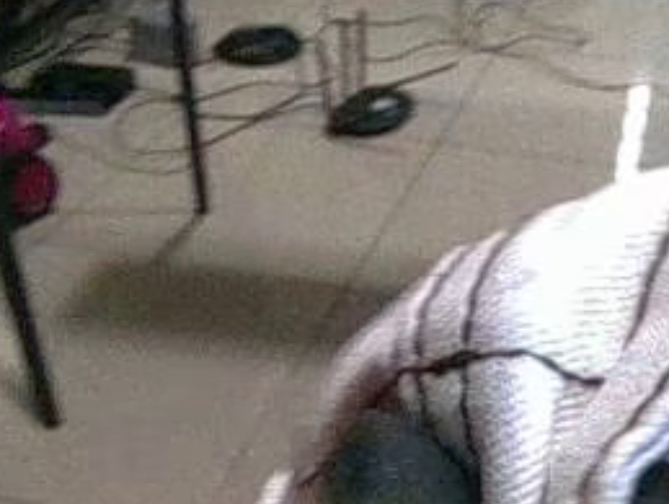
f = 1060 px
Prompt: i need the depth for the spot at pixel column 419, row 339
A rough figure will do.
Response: 10 cm.

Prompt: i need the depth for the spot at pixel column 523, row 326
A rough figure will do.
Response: 9 cm.

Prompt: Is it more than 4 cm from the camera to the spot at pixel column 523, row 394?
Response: Yes.

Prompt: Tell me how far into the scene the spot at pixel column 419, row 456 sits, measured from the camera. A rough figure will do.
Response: 8 cm.

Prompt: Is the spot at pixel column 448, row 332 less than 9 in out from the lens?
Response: Yes.

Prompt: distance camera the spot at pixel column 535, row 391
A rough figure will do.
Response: 9 cm.

